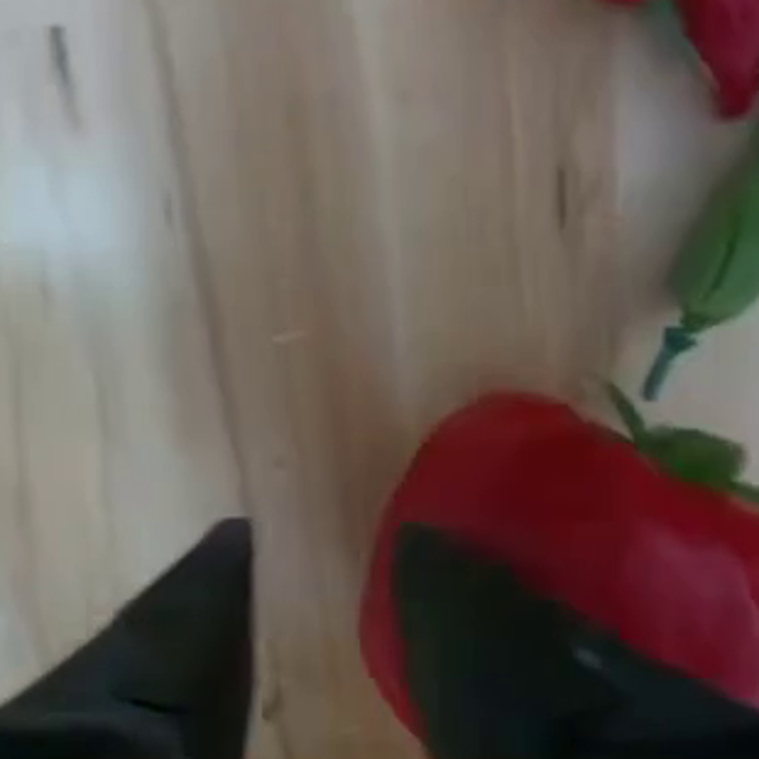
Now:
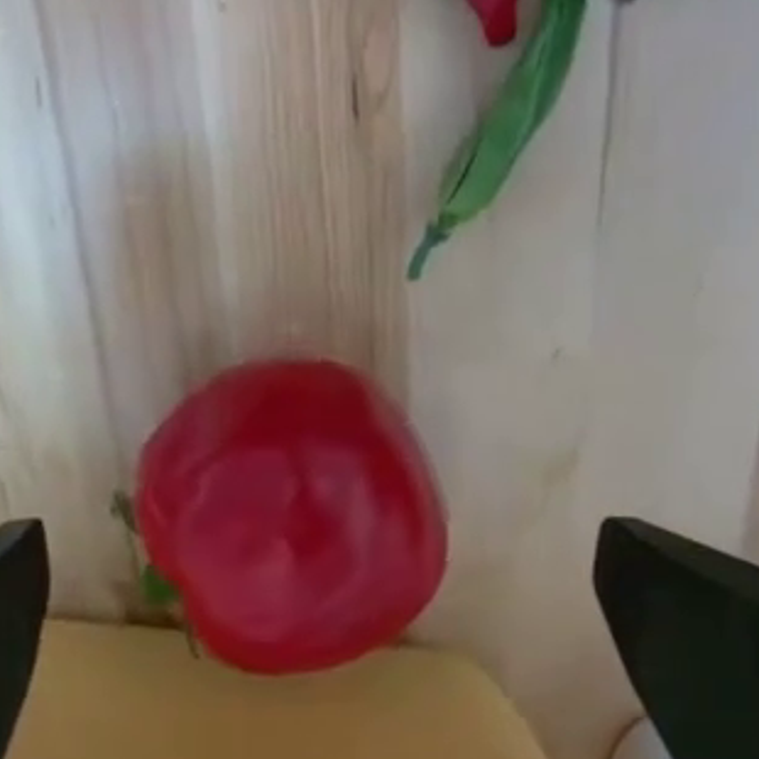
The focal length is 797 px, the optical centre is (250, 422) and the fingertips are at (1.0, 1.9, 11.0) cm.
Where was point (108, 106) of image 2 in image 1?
[258, 221]
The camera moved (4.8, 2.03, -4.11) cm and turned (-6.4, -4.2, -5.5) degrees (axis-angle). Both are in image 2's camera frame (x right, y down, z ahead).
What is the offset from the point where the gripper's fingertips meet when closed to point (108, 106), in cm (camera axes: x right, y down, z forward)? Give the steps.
Same point in image 1: (258, 221)
Lens distortion: small
Without the rotation = (258, 221) rotated by (6.4, 4.2, 5.5) degrees = (342, 127)
Disparity in x = 342 - 108 = 234 px
Pixels from centre = 342 - 250 = 92 px
Depth = (focal length * move right - pixels from centre * move ahead) / disparity = (797 * 4.8 - 92 * (-4.11)) / 234 = (3825.6 - (-378.12)) / 234 = 4203.72 / 234 = 18.0 cm
Right of the camera = (x - centre x) * depth / focal length = (108 - 250) * 18.0 / 797 = -3.2 cm
Down from the camera = (y - centre y) * depth / focal length = (106 - 422) * 18.0 / 797 = -7.1 cm
Offset = (right, down, depth) - fingertips = (-3.2, -7.1, 18.0) - (1.0, 1.9, 11.0) = (-4.2, -9.0, 7.0) cm
Between the fingers? no
